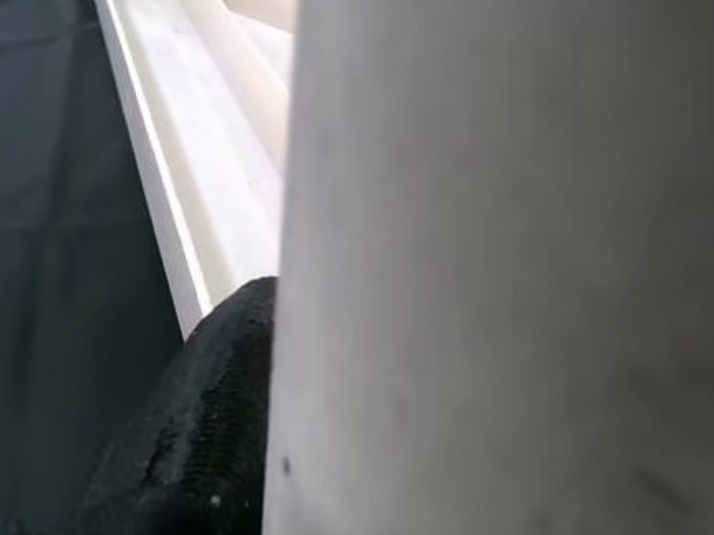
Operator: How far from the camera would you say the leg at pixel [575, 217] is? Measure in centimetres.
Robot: 6 cm.
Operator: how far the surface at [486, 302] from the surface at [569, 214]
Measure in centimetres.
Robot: 1 cm.
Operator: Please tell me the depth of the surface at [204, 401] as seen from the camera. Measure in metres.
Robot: 0.07 m.
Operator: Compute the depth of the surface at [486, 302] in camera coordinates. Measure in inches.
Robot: 2 in.
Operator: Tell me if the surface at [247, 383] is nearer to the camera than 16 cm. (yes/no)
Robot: Yes.
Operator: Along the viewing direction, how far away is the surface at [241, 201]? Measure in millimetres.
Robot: 238 mm.
